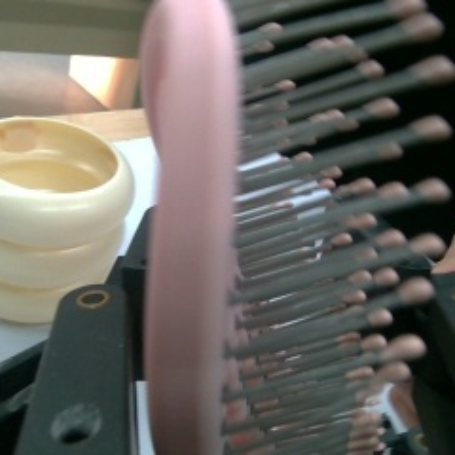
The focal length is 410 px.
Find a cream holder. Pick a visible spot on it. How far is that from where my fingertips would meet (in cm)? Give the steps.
Where the fingertips would meet: at (249, 254), depth ≈ 11.4 cm
Cream holder: at (38, 177), depth ≈ 27.7 cm
Ahead = object depth - fingertip depth = 27.7 - 11.4 = 16.3 cm
Right of the fingertips ≈ -12.8 cm
Down from the fingertips ≈ -4.1 cm
Distance = sqrt(ahead^2 + right^2 + down^2) = sqrt(16.3^2 + (-12.8)^2 + (-4.1)^2) = 21.1 cm
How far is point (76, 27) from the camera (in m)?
1.525
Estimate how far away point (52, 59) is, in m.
2.232
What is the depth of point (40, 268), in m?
0.229
